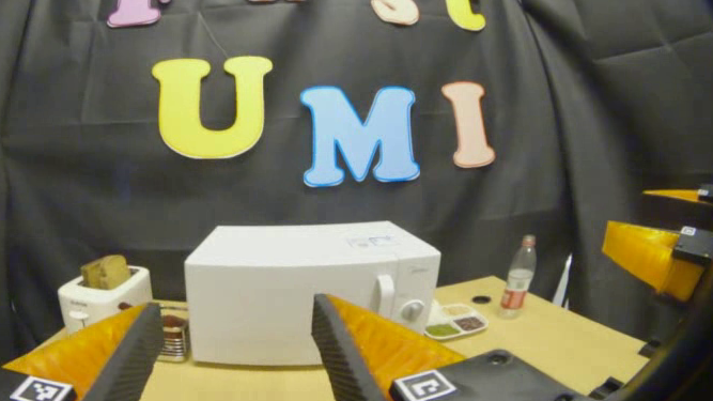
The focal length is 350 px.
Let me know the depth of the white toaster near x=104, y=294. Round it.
49 centimeters
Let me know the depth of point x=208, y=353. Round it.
56 centimeters
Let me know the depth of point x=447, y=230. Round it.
112 centimeters
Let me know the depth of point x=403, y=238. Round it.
71 centimeters
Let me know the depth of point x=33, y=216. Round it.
66 centimeters
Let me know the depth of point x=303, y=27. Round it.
96 centimeters
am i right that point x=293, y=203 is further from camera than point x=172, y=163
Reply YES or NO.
YES
